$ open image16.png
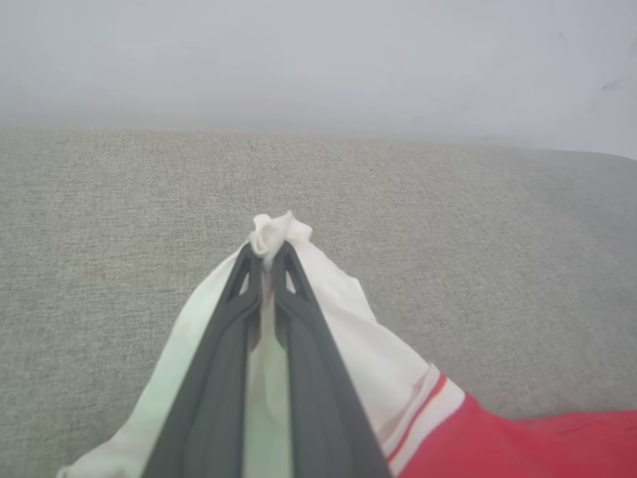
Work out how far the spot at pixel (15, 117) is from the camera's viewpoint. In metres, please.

0.340

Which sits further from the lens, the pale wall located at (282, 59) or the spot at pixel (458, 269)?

pale wall located at (282, 59)

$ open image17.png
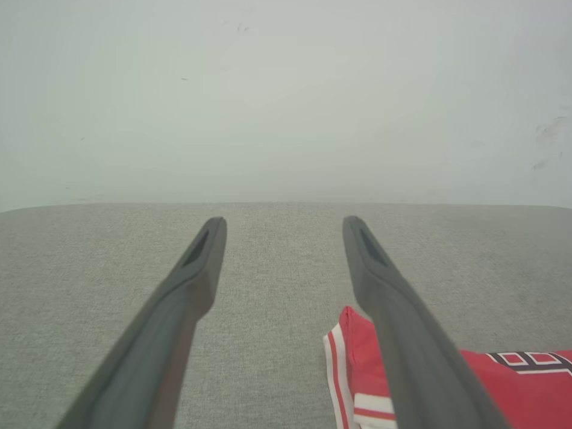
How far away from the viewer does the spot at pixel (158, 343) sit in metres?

0.062

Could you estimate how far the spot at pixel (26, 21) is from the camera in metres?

0.478

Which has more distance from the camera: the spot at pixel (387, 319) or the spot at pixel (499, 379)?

spot at pixel (499, 379)

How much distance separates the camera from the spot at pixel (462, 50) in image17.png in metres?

0.556

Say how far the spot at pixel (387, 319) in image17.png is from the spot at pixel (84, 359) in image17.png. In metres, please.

0.254

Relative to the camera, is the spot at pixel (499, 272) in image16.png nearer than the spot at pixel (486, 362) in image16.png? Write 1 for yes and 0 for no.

0

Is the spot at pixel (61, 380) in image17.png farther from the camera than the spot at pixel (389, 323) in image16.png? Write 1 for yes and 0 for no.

1

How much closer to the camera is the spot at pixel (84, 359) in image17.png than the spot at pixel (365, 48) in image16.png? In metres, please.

0.166

